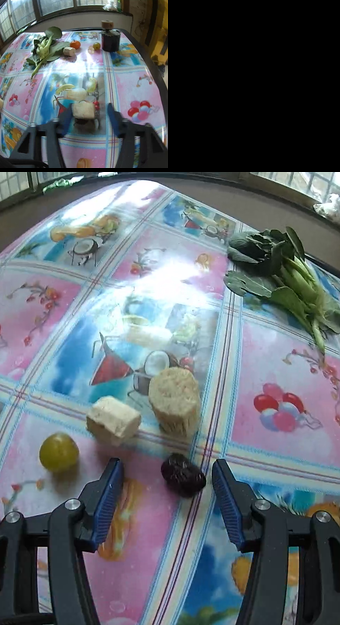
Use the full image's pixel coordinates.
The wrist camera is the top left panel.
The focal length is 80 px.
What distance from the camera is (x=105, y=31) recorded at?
18.5 centimetres

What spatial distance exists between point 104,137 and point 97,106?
2.01 inches

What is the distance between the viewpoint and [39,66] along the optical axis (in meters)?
0.21

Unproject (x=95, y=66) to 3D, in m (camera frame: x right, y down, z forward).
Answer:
(0.027, -0.040, 0.180)

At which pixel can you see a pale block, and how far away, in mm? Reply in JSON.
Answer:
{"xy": [83, 110], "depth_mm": 99}

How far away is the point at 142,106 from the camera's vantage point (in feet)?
0.35

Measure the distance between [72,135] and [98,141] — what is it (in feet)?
0.13

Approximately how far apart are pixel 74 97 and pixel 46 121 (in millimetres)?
68

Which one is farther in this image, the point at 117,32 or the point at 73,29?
the point at 73,29

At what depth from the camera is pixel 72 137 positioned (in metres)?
0.10

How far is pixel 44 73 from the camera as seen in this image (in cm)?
18.9

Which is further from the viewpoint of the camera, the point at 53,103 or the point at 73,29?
the point at 73,29

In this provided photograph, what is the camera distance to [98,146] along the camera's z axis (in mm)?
87

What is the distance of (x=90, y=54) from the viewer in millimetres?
211

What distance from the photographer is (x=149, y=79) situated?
13.1cm

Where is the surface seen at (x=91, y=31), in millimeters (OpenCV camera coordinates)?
(32, -259, 331)

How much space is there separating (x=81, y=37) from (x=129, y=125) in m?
0.33

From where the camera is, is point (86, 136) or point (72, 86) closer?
point (86, 136)
